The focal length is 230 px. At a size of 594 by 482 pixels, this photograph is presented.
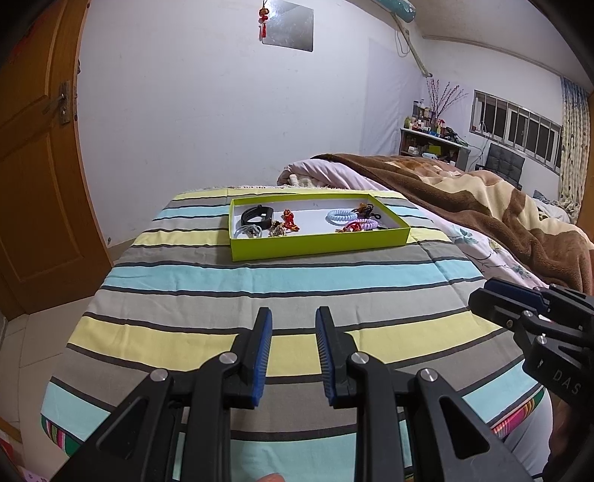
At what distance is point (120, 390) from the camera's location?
4.92 inches

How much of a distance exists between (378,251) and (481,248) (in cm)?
37.5

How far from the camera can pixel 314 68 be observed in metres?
1.29

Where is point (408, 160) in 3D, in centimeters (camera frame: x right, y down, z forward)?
(57.2, -42.1, 104.2)

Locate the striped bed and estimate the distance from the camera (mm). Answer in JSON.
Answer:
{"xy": [258, 274], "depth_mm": 280}

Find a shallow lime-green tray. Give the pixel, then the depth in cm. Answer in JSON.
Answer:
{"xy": [318, 242], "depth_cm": 31.0}

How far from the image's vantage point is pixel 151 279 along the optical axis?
0.25 meters

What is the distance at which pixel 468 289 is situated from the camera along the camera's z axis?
0.862 ft

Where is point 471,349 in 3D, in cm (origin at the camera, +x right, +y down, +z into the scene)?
(19.5, 11.6, 18.1)

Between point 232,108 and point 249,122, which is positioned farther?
point 249,122

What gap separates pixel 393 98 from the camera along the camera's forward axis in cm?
186.2

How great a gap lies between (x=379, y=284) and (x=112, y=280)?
360 millimetres

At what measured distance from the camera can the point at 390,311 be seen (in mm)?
235

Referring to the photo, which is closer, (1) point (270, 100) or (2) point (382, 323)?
(2) point (382, 323)

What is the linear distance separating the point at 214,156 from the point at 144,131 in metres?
0.46

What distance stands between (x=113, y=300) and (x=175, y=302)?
9.2 centimetres

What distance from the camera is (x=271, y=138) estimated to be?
4.583ft

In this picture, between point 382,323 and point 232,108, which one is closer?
point 382,323

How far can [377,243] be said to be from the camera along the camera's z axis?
338 millimetres
